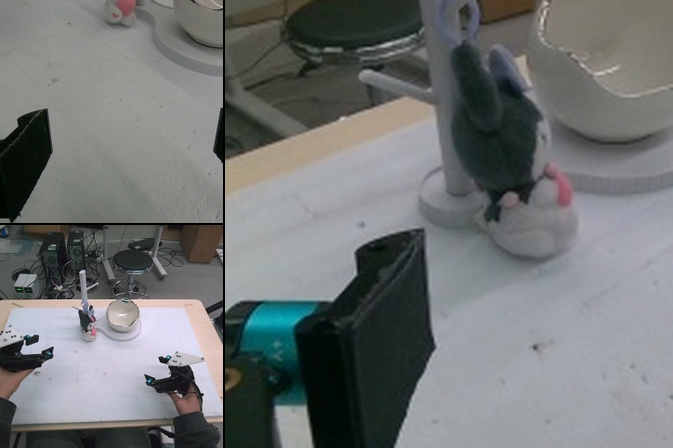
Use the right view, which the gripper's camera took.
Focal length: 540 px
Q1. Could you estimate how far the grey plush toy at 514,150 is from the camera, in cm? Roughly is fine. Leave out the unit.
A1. 29

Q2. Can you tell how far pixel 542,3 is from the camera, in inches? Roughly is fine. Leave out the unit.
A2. 15

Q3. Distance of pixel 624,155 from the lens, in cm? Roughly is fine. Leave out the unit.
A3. 39

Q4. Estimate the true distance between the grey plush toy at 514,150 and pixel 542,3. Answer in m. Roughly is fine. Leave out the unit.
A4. 0.15

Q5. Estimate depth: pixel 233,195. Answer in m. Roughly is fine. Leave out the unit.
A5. 0.42

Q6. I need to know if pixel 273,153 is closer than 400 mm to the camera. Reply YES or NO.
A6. NO

